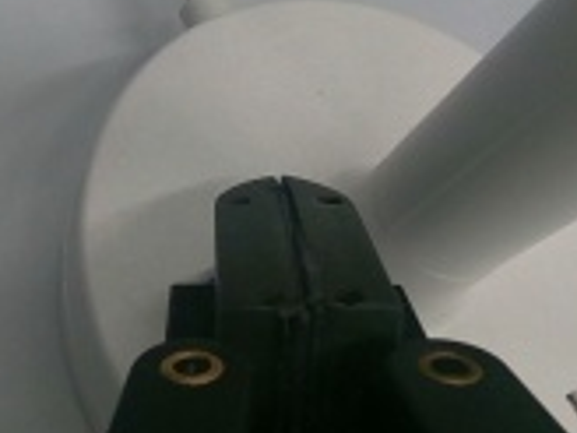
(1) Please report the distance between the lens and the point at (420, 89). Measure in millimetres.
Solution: 142
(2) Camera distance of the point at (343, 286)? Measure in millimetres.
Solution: 80
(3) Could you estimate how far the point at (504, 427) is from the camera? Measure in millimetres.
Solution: 66
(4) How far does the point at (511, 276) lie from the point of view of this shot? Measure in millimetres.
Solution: 131
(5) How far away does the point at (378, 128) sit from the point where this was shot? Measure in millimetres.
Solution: 134
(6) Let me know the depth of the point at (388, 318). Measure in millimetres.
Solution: 77
